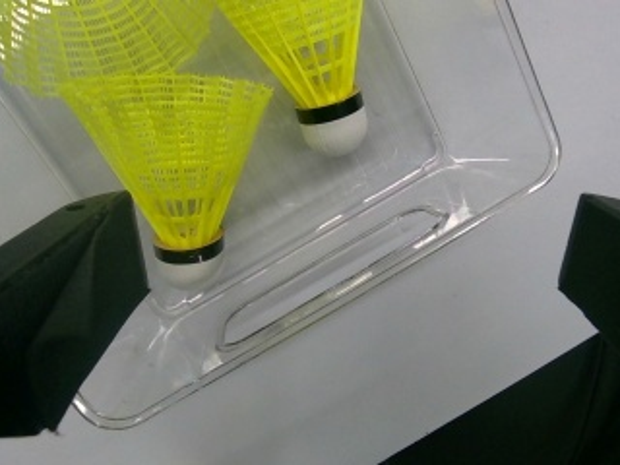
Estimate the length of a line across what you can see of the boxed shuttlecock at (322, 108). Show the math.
Real span ≈ 20.9 cm
Edges: (70, 199), (520, 37)
Apparent span = √((520 − 70)² + (199 − 37)²) = 478 px
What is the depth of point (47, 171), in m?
0.166
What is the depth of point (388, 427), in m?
0.222
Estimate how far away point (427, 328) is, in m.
0.214
